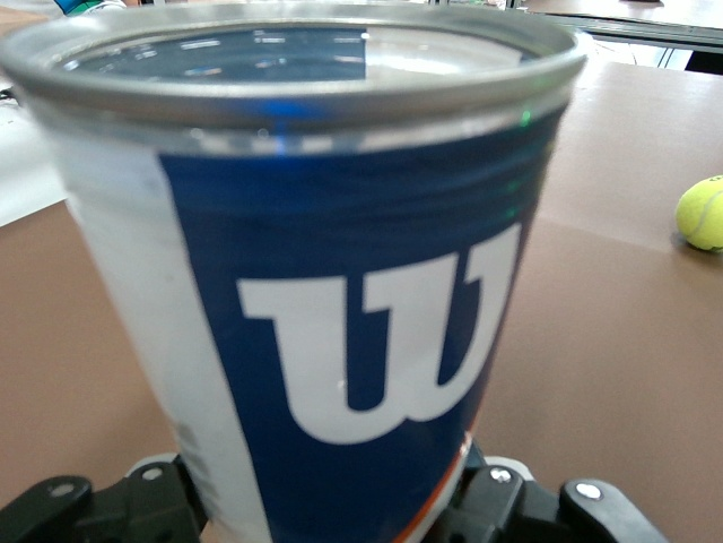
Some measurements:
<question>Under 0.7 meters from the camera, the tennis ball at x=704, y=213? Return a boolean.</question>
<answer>True</answer>
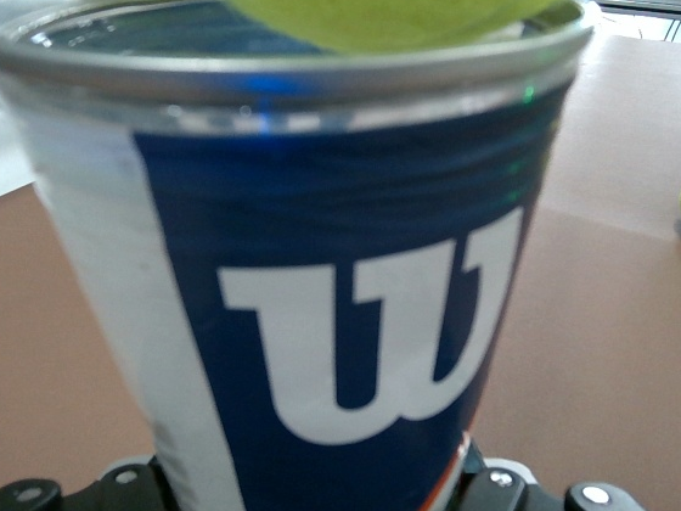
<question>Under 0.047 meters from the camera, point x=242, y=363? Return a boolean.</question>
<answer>False</answer>
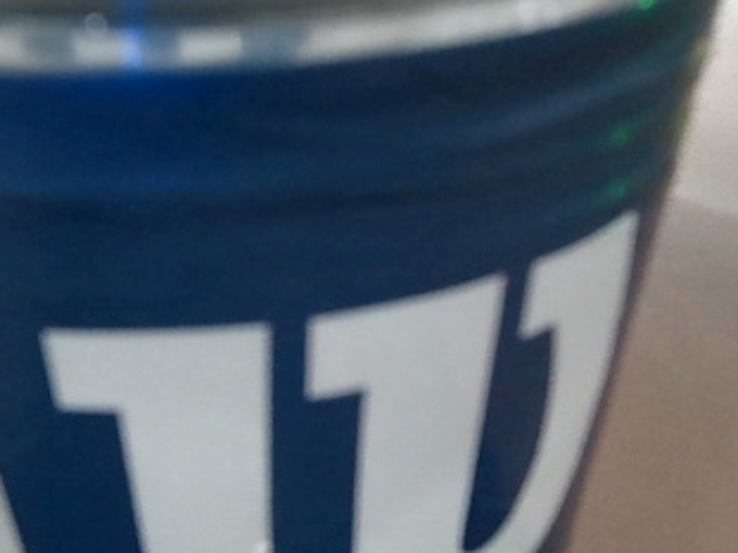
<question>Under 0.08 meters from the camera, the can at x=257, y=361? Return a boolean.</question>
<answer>True</answer>
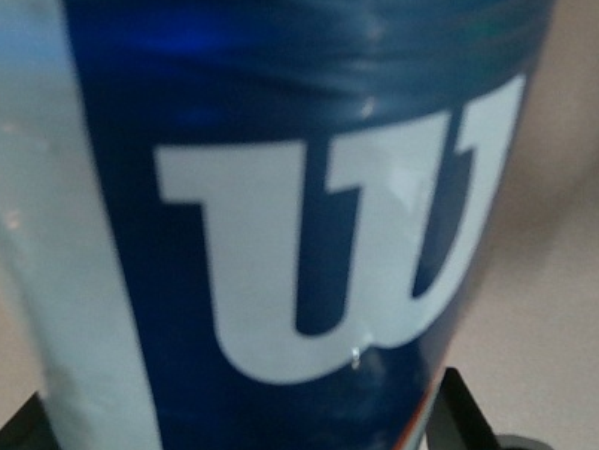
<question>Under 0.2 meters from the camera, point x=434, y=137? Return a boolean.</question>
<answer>True</answer>
